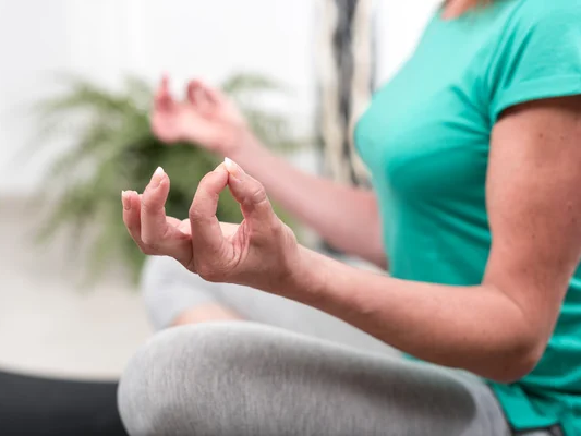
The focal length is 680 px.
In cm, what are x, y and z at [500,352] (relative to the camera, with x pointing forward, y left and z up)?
(53, -16, -11)

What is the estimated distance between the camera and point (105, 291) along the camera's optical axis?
1.78m

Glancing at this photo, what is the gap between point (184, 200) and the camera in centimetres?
161

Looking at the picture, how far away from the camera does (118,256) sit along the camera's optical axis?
67.9 inches

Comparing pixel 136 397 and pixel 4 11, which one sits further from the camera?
pixel 4 11

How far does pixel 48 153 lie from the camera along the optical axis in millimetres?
2411

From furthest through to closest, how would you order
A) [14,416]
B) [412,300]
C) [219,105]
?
[219,105] > [14,416] > [412,300]

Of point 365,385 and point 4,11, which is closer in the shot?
point 365,385

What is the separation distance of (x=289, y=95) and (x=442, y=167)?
1.49m

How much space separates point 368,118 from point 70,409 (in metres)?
0.50

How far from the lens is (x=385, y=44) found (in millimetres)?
1796

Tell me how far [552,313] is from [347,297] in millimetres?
168

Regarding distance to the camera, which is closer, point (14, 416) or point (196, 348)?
point (196, 348)

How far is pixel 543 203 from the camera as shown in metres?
0.51

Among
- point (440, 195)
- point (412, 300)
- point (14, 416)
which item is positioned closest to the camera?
point (412, 300)

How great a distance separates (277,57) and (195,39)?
0.29 metres

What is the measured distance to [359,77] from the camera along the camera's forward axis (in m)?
1.78

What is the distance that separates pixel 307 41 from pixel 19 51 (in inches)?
39.1

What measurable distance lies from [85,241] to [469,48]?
1.51 metres

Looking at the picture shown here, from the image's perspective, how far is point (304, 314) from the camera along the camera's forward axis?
800 mm

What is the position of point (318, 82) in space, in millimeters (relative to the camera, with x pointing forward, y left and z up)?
(1890, -79, 377)

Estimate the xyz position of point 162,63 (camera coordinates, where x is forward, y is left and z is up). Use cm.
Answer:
(229, 43, 52)

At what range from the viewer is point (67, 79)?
2085 millimetres
